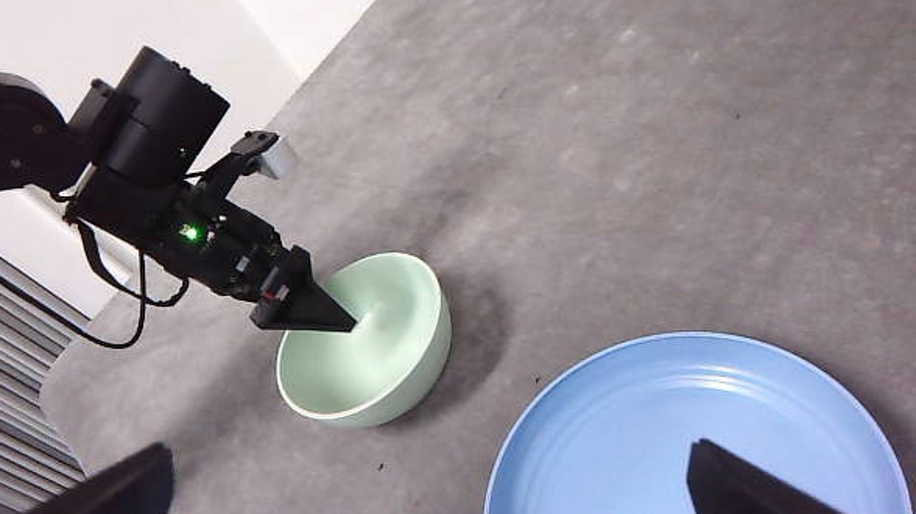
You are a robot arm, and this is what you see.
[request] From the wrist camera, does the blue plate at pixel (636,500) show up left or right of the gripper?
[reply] right
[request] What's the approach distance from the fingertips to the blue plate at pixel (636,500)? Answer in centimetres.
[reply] 20.3cm
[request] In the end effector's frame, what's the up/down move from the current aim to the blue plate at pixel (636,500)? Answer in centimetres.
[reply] down 16.4cm
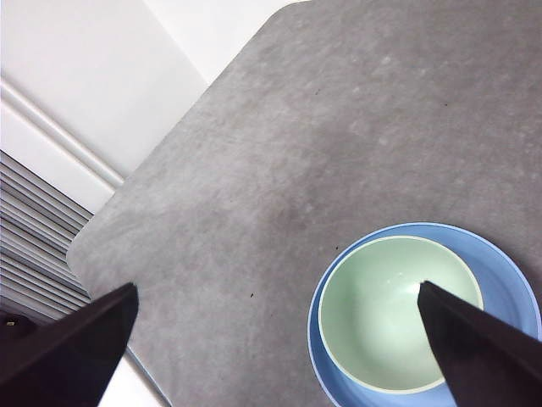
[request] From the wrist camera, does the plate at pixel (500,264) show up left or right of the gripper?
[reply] right
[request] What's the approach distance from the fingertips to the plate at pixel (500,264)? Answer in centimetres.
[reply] 19.0cm
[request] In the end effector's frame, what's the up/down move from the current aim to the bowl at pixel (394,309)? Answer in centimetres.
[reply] down 16.3cm
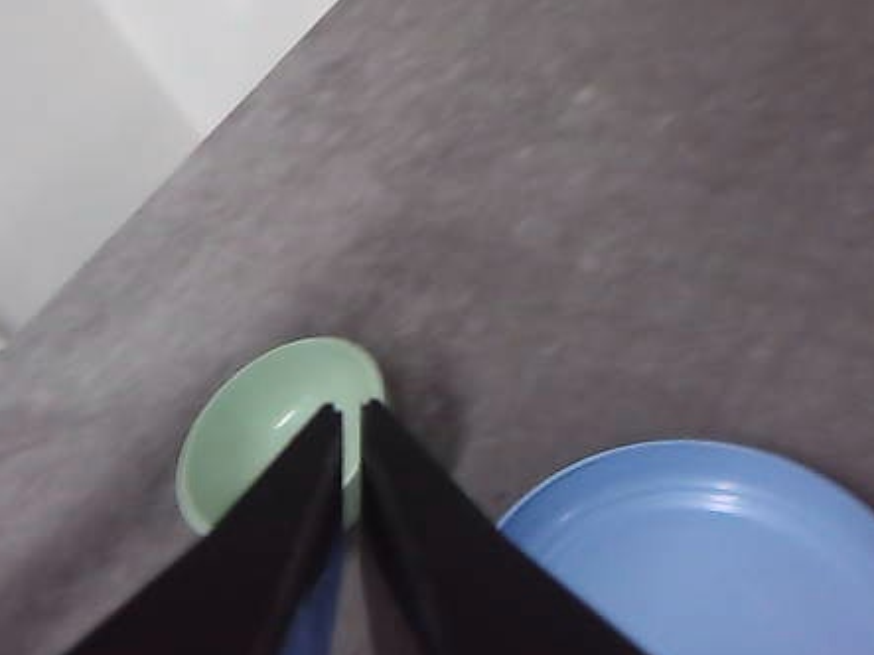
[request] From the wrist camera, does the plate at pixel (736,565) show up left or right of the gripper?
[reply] right
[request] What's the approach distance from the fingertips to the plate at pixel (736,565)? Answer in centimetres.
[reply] 20.5cm
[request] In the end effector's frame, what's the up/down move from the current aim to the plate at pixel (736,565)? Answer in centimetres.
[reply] down 21.1cm
